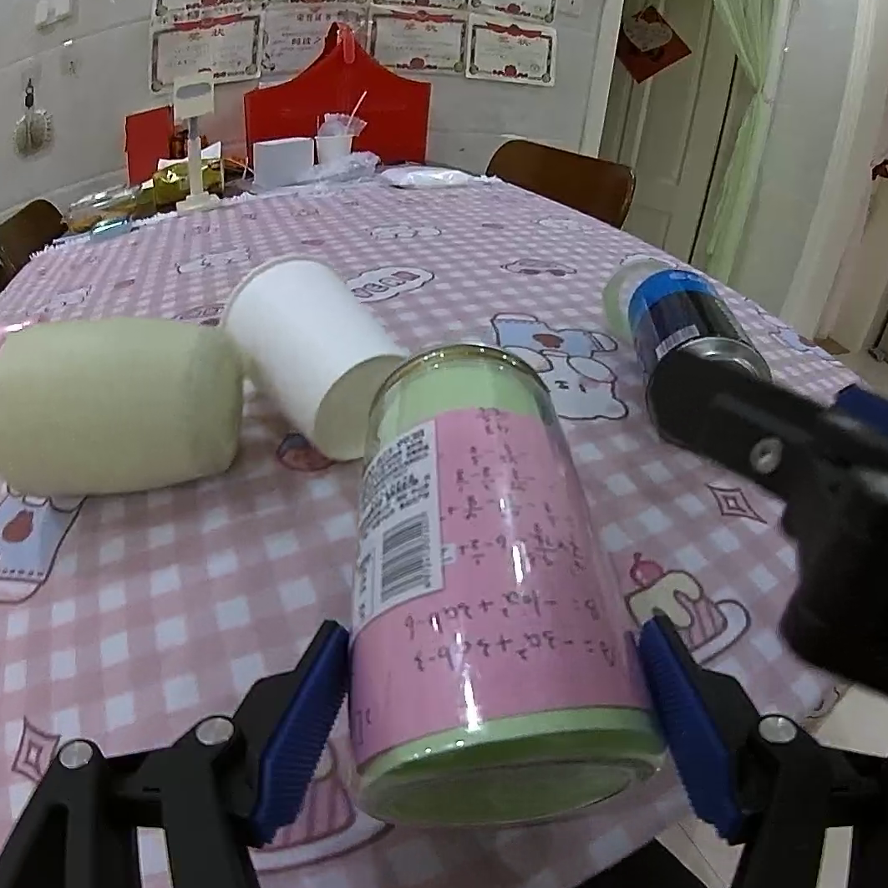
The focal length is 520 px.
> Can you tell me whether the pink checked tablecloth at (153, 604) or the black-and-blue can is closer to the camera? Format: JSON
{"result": "pink checked tablecloth"}
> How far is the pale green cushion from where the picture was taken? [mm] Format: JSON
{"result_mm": 150}
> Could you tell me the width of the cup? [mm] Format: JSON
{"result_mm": 58}
